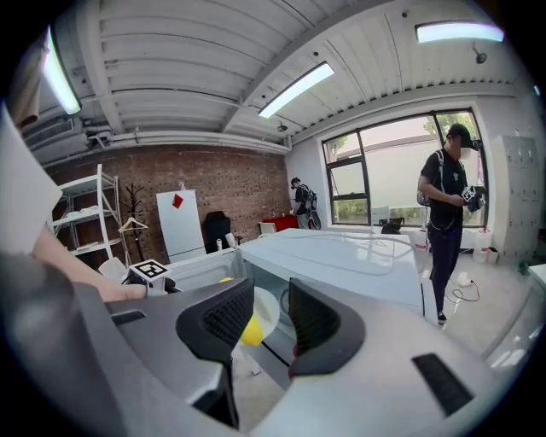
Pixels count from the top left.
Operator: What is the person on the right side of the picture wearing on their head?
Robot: They are wearing a dark cap.
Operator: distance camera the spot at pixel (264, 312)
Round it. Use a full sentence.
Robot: The depth of the spot at pixel (264, 312) is 0.2 m.
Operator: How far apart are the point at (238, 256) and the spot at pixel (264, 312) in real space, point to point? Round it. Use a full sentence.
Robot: The Euclidean distance from the point at (238, 256) to the spot at pixel (264, 312) measures 0.2 m.
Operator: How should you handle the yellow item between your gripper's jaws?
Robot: Close the jaws slowly and grip gently.
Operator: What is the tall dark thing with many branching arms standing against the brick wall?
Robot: It looks like a coat rack.
